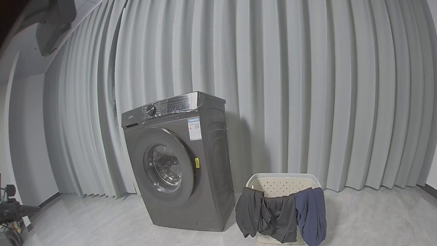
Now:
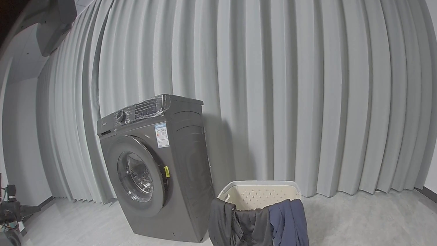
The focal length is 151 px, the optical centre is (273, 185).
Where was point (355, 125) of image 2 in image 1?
[363, 125]
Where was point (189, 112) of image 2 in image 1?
[216, 109]
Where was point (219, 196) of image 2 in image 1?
[247, 186]
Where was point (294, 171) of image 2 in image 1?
[306, 167]
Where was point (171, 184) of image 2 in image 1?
[200, 175]
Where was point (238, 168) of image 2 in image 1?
[255, 163]
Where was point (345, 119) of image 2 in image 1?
[354, 119]
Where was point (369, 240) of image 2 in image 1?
[377, 229]
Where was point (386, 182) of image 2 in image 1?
[390, 179]
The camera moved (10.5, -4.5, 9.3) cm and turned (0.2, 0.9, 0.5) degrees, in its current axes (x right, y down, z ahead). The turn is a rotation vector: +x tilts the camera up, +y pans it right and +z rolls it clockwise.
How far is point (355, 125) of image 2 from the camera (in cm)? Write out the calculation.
Same point in image 1: (363, 125)
Lens distortion: too large to triangulate
Depth ≈ 111.1 cm
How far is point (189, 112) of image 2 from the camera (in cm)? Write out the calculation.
Same point in image 1: (216, 109)
Lens distortion: too large to triangulate
Depth ≈ 72.5 cm
